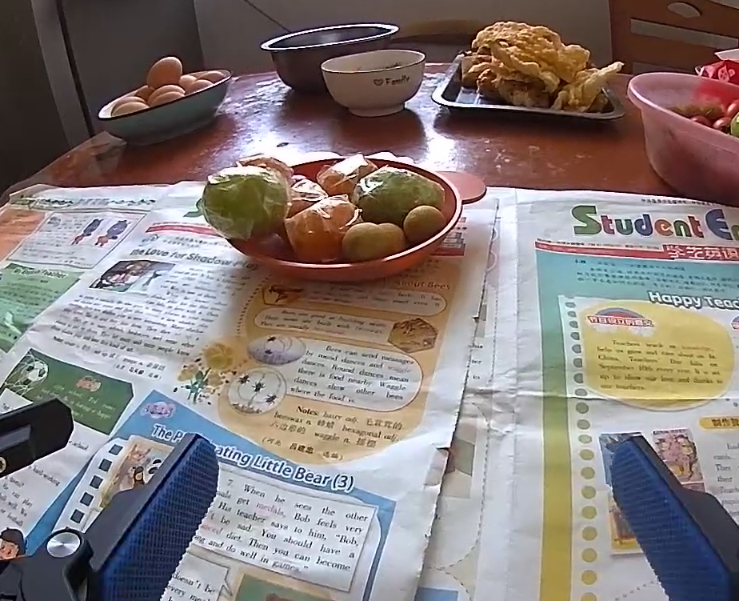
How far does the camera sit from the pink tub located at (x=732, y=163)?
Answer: Maybe 261 millimeters.
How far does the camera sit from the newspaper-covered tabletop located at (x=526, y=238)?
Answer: Maybe 293 millimeters.
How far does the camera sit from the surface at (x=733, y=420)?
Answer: Maybe 171 millimeters.
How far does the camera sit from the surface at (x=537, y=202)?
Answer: Maybe 323 millimeters.
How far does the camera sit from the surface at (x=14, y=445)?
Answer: Maybe 120 millimeters.
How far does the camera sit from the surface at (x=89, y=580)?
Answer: Maybe 62 millimeters.
